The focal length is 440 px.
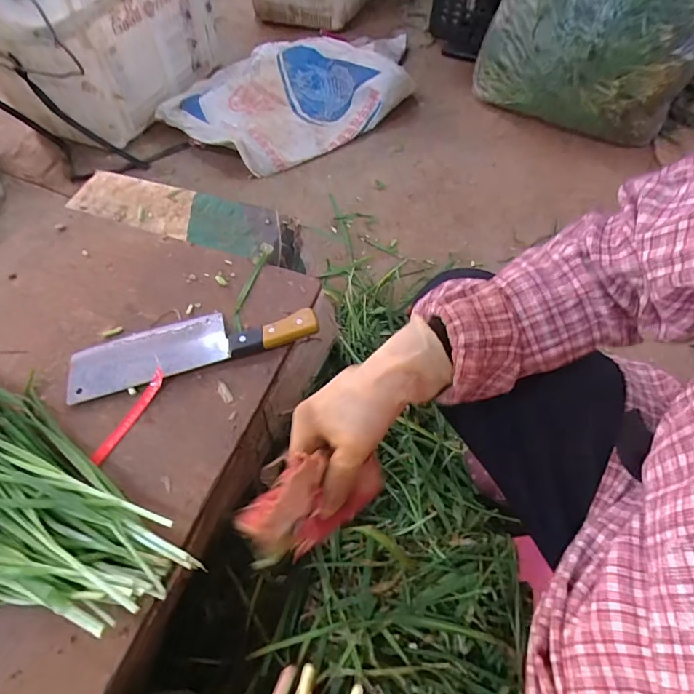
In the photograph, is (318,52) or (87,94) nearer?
(87,94)

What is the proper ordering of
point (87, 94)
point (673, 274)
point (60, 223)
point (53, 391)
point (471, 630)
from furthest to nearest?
1. point (87, 94)
2. point (60, 223)
3. point (471, 630)
4. point (53, 391)
5. point (673, 274)

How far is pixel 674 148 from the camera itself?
1.163 metres

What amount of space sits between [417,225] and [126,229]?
700 mm

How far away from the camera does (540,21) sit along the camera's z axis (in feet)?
3.553

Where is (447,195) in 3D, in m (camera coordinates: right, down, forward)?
(0.257, -0.390, 1.124)

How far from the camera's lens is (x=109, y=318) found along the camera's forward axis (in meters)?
0.508

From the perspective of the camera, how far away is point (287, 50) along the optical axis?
1.341 m

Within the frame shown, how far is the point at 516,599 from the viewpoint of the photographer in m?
0.537

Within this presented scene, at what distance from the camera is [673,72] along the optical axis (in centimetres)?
101.9

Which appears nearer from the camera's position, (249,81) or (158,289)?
(158,289)

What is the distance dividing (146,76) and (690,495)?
151.7 cm

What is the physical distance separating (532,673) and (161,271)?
0.545m

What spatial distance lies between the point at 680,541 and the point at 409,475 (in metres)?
0.479

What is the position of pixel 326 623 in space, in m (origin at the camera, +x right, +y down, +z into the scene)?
(-0.024, 0.328, 0.517)

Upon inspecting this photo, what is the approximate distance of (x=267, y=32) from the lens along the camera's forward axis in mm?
1664

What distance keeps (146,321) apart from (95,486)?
0.638ft

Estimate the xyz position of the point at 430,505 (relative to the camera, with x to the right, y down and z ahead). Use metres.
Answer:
(0.121, 0.232, 0.637)

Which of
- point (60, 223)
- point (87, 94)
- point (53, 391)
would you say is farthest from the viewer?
point (87, 94)

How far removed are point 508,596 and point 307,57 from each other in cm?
146.8

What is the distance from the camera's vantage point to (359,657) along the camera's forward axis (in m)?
0.508

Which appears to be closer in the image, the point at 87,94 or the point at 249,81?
the point at 87,94

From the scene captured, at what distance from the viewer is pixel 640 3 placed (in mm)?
968
